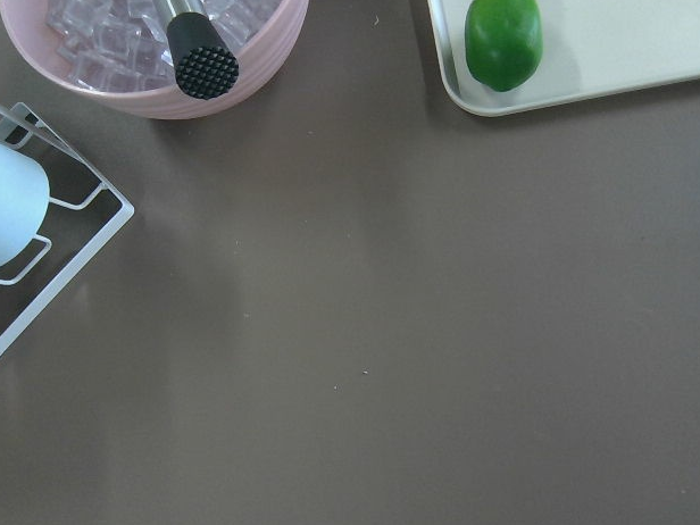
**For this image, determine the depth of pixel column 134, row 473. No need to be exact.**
about 0.35 m

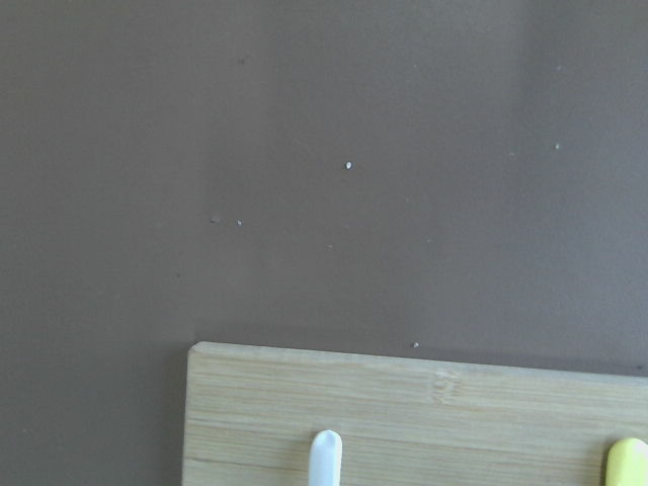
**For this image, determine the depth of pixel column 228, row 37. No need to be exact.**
about 0.27 m

